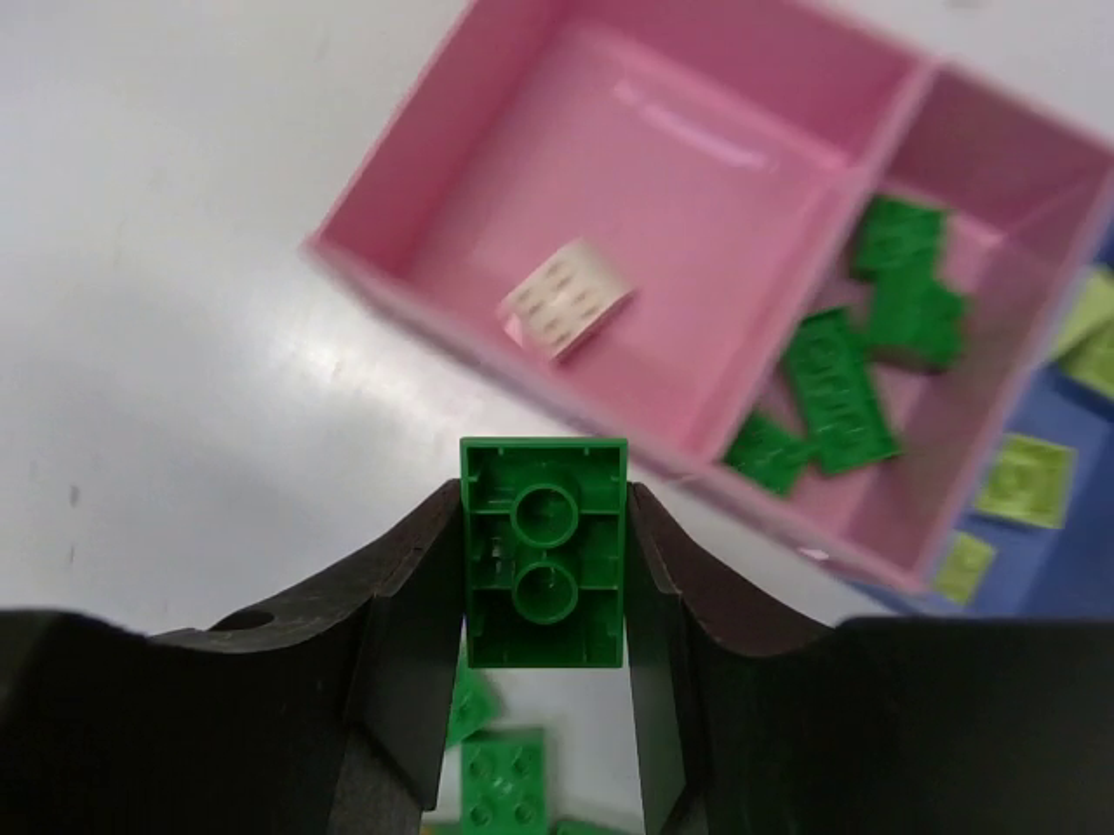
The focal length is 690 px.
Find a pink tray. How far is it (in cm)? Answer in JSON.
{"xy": [714, 140], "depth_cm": 29.9}
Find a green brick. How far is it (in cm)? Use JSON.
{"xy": [543, 496], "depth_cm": 13.4}
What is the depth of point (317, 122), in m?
0.306
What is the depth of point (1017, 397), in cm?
21.4
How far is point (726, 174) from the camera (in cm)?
29.7
